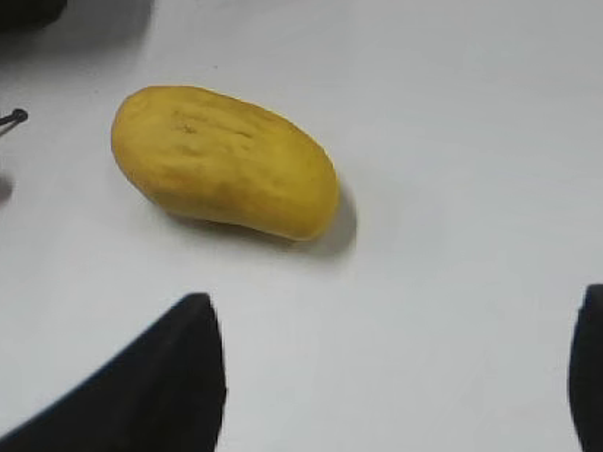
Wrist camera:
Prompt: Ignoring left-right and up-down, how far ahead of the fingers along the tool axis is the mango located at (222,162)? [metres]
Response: It's 0.196 metres.

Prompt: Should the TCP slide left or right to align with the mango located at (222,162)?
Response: Left.

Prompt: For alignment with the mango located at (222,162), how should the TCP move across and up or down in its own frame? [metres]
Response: Shift 0.075 metres to the left and 0.042 metres down.

